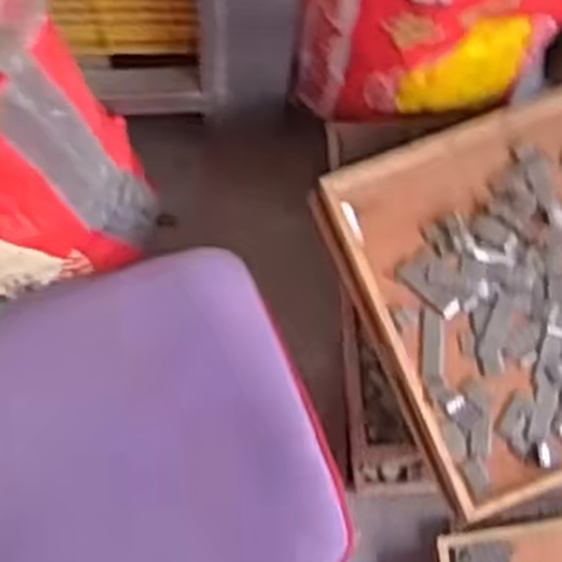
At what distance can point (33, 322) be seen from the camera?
2.894 ft

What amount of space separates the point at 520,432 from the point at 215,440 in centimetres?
41.2

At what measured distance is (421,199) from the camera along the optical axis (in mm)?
1178

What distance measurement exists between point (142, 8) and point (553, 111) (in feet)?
1.556

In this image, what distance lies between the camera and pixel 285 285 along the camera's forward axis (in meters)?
1.443

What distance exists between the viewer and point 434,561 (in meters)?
1.252

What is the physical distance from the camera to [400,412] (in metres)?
1.180

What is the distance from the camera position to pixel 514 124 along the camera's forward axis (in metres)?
1.212

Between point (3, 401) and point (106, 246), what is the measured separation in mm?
465

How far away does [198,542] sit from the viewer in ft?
2.800

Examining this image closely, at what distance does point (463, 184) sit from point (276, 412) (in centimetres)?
44.7

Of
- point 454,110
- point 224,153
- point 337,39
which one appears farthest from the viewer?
point 224,153

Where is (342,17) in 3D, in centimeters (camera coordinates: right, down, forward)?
(5.9, -24.9, 101.7)

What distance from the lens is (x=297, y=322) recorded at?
56.76 inches

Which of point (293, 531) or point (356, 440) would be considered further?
point (356, 440)

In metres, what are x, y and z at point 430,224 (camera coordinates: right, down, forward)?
(0.168, -0.062, 1.176)

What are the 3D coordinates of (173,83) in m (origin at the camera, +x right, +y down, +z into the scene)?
(-0.129, -0.237, 1.293)

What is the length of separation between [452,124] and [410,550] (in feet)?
1.759

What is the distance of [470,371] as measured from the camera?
114.3cm

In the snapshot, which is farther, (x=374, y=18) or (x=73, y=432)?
(x=374, y=18)

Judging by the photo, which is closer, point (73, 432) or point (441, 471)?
point (73, 432)

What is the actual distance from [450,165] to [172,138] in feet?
1.324

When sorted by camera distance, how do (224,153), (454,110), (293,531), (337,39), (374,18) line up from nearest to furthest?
(293,531), (374,18), (337,39), (454,110), (224,153)
